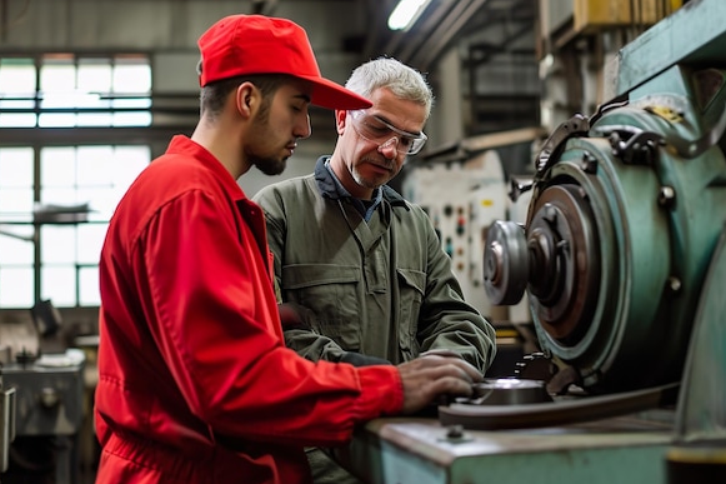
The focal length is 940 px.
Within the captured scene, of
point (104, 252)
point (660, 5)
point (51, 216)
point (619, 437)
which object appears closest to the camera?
point (619, 437)

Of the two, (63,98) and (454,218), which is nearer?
(454,218)

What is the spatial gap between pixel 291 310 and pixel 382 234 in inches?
12.6

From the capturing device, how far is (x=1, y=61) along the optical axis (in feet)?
27.6

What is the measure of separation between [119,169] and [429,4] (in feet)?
13.8

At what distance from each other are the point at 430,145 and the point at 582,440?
278 inches

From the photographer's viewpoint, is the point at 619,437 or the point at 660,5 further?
the point at 660,5

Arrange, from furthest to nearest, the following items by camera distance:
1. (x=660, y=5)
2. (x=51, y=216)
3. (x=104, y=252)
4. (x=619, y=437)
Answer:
(x=51, y=216)
(x=660, y=5)
(x=104, y=252)
(x=619, y=437)

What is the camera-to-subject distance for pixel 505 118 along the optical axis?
28.3 feet

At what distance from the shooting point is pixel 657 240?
111 cm

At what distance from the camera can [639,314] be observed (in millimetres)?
1115

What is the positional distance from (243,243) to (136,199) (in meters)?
0.16

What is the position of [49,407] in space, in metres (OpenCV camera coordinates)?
(-1.53, 0.80, 4.56)

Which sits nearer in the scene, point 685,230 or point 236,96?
point 685,230

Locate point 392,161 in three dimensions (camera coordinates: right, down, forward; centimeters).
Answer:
(6, -16, 182)

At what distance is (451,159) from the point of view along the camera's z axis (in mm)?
5854

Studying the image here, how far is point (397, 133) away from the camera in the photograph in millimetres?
1816

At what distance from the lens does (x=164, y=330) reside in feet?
3.85

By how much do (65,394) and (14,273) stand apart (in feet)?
13.0

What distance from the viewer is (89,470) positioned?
7.10 m

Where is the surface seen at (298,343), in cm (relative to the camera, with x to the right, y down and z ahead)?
(-11, 17, 154)

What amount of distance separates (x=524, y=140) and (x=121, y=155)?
13.7ft

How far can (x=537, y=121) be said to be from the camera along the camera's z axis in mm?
8308
